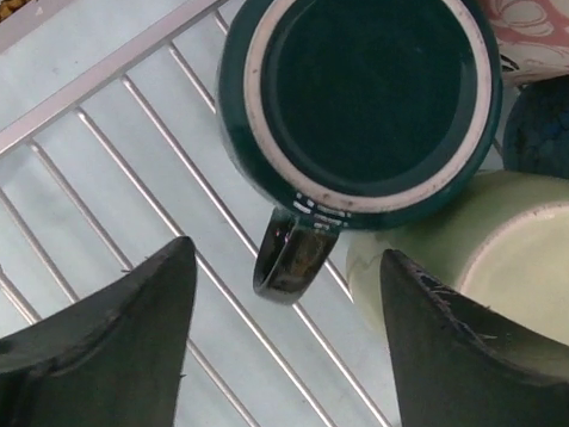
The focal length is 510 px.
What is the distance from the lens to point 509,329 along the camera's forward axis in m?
0.085

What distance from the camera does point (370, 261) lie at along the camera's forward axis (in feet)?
0.654

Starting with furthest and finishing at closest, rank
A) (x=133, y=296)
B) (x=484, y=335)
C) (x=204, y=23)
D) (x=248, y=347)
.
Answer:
1. (x=248, y=347)
2. (x=204, y=23)
3. (x=133, y=296)
4. (x=484, y=335)

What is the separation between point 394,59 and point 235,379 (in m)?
0.201

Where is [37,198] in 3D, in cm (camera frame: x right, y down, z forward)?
(-12.5, -0.8, 25.9)

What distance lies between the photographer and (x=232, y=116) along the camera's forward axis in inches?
5.44

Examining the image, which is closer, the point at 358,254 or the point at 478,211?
the point at 478,211

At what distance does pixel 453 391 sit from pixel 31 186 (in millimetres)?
243

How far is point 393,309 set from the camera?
0.119 meters

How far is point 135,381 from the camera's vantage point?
99 millimetres

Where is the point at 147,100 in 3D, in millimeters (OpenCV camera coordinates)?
(-69, -57, 258)

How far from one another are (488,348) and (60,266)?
239mm

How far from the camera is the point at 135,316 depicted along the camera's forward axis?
100mm

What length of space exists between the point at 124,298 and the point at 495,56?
11.8 centimetres

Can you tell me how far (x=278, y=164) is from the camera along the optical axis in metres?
0.138

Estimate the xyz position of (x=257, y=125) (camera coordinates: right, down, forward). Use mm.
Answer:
(-7, -23, 136)

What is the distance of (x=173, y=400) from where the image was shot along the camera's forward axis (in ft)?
0.420

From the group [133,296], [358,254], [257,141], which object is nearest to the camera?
[133,296]

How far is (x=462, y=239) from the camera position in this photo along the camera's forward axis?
0.146m

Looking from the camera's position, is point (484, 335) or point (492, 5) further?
point (492, 5)

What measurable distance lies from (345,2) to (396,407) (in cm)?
23.1

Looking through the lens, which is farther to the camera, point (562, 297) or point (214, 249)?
point (214, 249)

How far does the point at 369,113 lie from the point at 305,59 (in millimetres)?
23
